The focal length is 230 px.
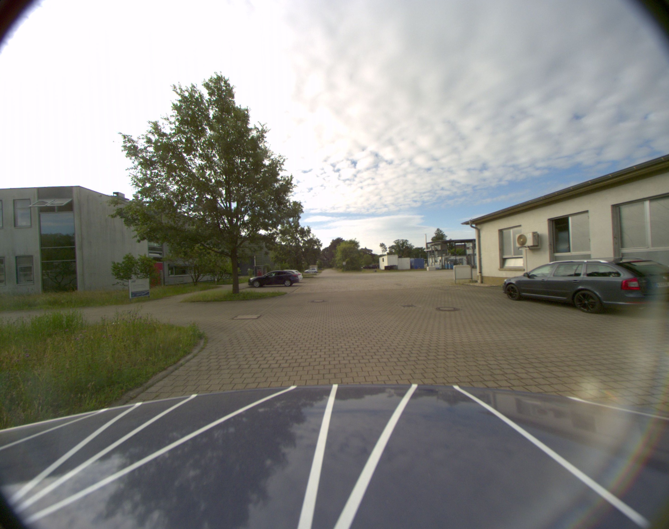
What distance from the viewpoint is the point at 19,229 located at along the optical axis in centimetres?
1651

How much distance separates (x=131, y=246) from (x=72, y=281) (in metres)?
4.57

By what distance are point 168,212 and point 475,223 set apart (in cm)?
1780

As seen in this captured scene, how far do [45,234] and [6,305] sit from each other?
7307mm

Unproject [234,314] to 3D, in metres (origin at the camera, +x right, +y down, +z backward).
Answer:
(-4.06, 1.90, -9.43)

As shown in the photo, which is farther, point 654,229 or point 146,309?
point 146,309

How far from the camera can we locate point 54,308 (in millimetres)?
11902

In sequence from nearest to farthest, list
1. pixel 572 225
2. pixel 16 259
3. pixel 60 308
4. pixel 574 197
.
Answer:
pixel 574 197 < pixel 572 225 < pixel 60 308 < pixel 16 259

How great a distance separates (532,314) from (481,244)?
8401 mm

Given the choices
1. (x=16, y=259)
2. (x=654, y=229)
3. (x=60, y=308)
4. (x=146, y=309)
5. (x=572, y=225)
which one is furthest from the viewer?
(x=16, y=259)

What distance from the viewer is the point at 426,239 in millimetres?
64439

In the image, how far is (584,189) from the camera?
841 centimetres

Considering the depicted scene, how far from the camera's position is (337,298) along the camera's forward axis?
1352cm

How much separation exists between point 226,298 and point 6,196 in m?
18.9

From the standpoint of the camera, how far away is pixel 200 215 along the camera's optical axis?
11042 mm

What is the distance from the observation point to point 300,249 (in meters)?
39.6

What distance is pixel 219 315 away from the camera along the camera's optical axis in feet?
30.4

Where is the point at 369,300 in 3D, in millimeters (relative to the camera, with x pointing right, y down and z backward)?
(1829, 1785, -12768)

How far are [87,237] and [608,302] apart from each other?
89.9 feet

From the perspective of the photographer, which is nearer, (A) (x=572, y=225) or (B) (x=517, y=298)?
(B) (x=517, y=298)

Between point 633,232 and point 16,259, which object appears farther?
point 16,259

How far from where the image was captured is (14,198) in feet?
54.1

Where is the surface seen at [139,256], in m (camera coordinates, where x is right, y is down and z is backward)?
(-18.09, -0.99, -21.67)
